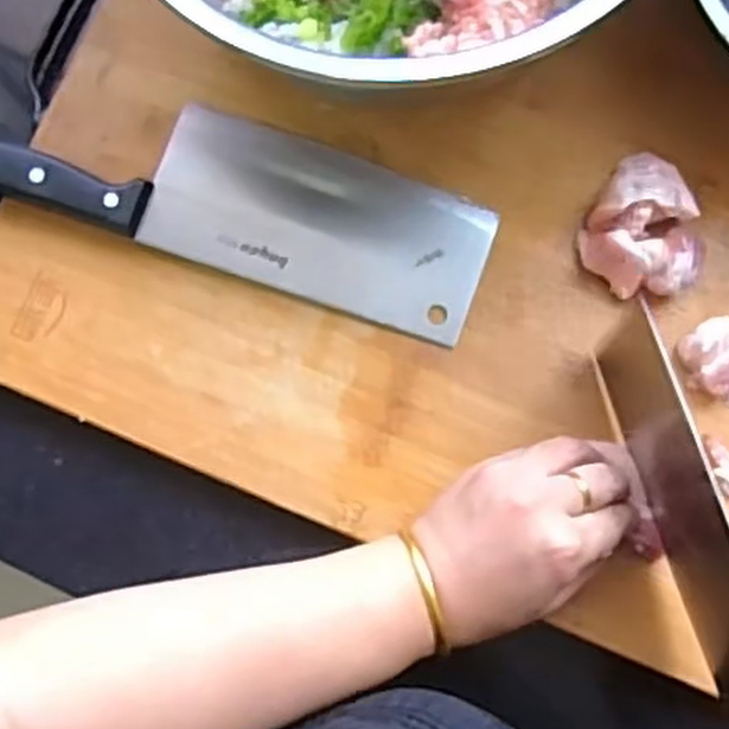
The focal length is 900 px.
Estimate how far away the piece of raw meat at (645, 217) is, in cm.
44.9
